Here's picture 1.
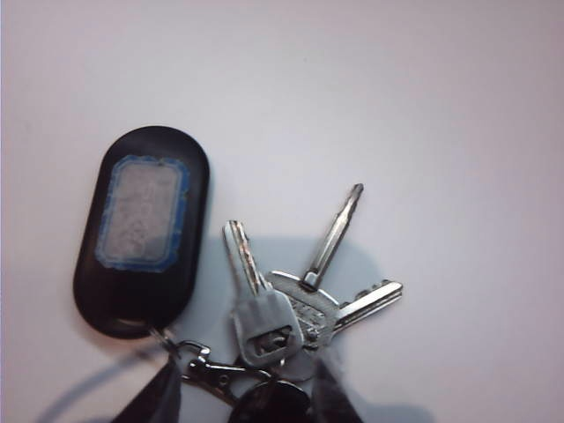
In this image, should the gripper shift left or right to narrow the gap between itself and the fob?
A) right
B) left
B)
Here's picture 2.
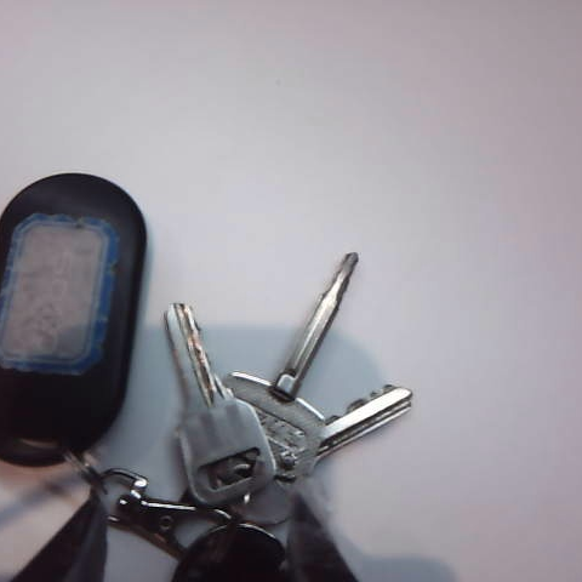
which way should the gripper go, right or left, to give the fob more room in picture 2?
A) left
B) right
B)
